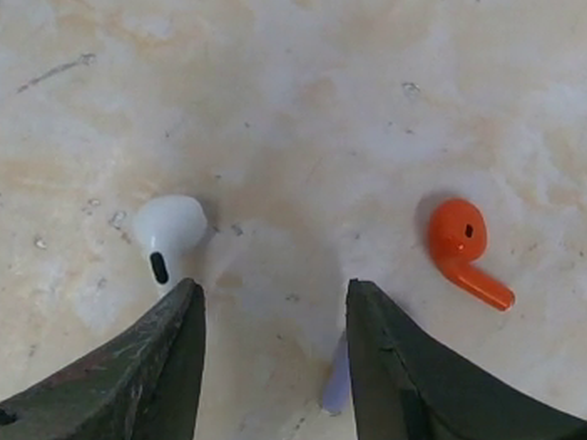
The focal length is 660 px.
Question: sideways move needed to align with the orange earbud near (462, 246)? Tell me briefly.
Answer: Should be 4.4 centimeters right.

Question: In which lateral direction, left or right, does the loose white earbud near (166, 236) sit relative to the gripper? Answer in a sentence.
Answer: The answer is left.

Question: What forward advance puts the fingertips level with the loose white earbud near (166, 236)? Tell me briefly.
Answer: 1.5 centimeters in the pointing direction.

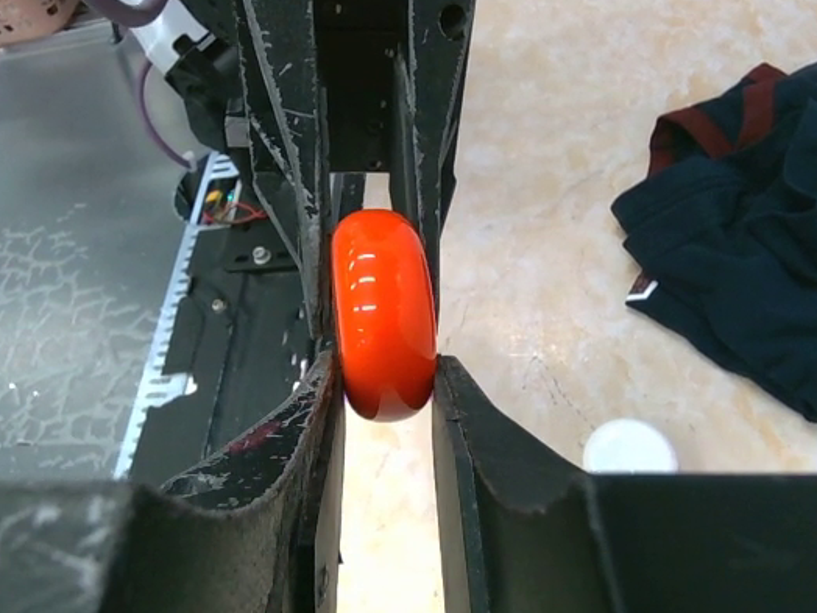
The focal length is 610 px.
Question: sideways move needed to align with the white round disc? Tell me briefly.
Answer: Should be 12.1 centimeters right.

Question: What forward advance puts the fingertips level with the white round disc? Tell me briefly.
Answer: 6.4 centimeters in the pointing direction.

